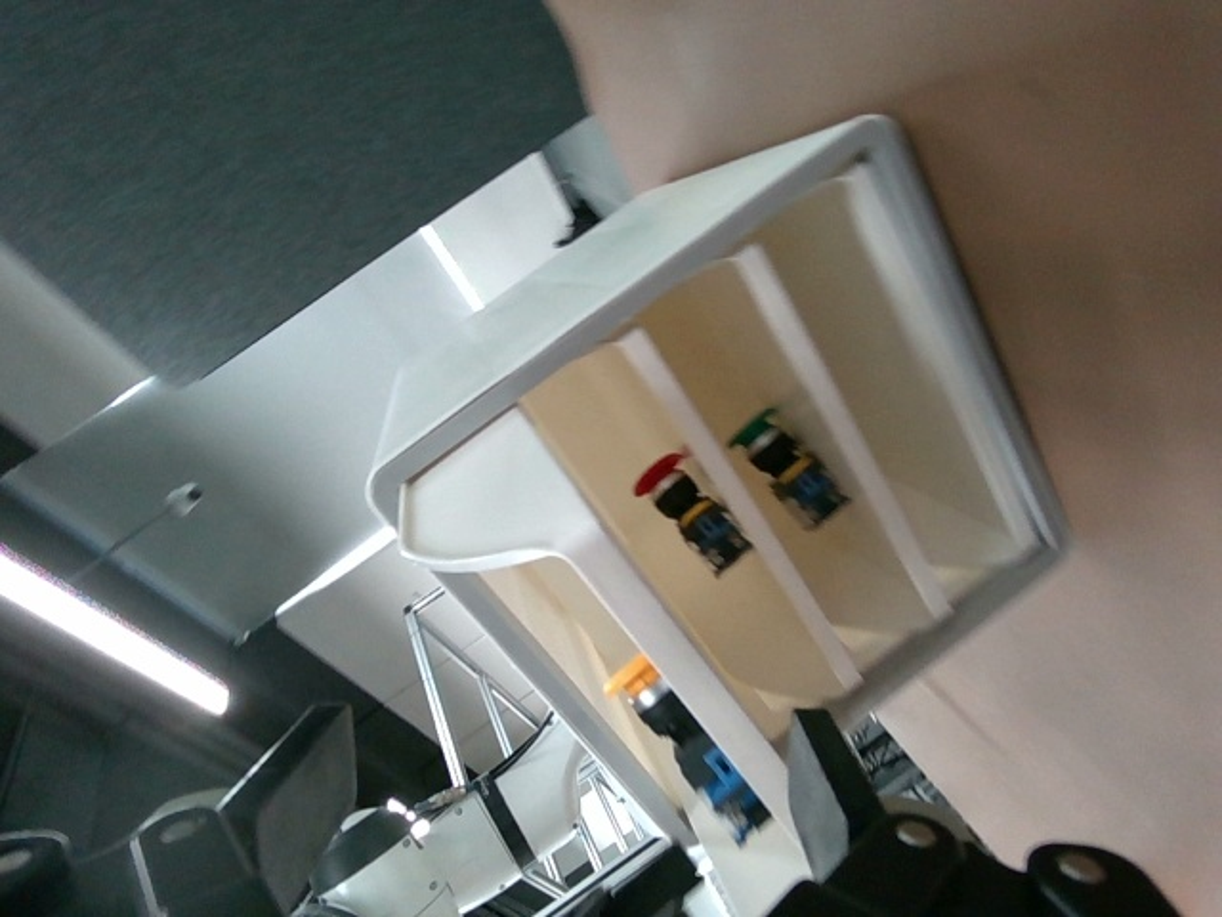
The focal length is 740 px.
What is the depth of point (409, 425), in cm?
35.2
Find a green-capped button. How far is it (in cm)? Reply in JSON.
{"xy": [783, 465], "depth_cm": 46.2}
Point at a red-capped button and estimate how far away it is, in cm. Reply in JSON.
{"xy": [676, 501], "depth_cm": 45.5}
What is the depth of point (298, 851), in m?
0.127
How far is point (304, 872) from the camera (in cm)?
13.0
